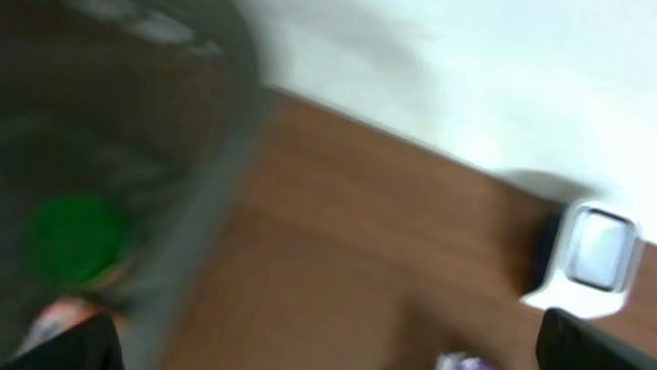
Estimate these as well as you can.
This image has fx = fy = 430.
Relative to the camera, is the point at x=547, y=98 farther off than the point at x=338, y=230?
no
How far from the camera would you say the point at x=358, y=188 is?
approximately 50.4 cm
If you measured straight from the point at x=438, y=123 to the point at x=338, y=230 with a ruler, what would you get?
approximately 17.0 cm
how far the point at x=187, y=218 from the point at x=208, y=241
approximately 4.4 cm
